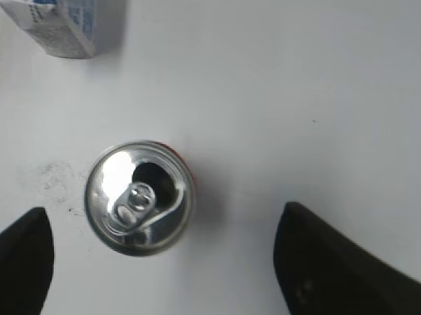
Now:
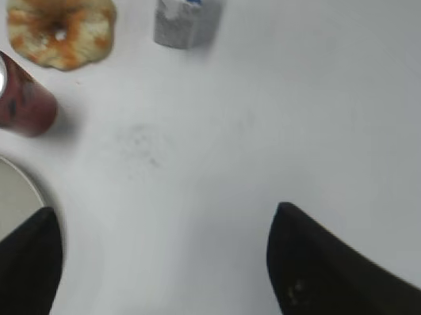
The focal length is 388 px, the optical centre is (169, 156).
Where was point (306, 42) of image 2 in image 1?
[240, 28]
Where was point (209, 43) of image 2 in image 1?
[119, 47]
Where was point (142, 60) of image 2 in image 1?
[36, 79]
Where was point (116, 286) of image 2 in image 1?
out of view
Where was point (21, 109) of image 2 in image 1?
out of view
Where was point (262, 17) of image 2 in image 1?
[180, 4]
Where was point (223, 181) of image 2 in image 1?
hidden
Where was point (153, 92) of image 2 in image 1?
[55, 118]
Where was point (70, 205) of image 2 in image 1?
out of view
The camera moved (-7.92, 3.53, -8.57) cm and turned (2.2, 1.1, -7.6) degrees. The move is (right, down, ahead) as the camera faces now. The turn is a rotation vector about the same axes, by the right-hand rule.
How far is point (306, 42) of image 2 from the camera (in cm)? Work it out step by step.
Match in image 1: (240, 28)
Lens distortion: small
Without the rotation = (240, 28) rotated by (-2.2, -1.1, 7.6) degrees = (247, 55)
Parallax in x = 247 - 306 = -59 px
Pixels from centre = 247 - 169 = 78 px
Depth = (focal length * move right - pixels from centre * move ahead) / parallax = (388 * (-7.92) - 78 * (-8.57)) / (-59) = (-3072.96 - (-668.46)) / (-59) = -2404.5 / (-59) = 40.8 cm
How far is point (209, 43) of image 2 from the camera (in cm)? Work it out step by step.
Match in image 1: (119, 47)
Lens distortion: small
Without the rotation = (119, 47) rotated by (-2.2, -1.1, 7.6) degrees = (126, 57)
Parallax in x = 126 - 209 = -83 px
Pixels from centre = 126 - 169 = -43 px
Depth = (focal length * move right - pixels from centre * move ahead) / parallax = (388 * (-7.92) - (-43) * (-8.57)) / (-83) = (-3072.96 - 368.51) / (-83) = -3441.47 / (-83) = 41.5 cm
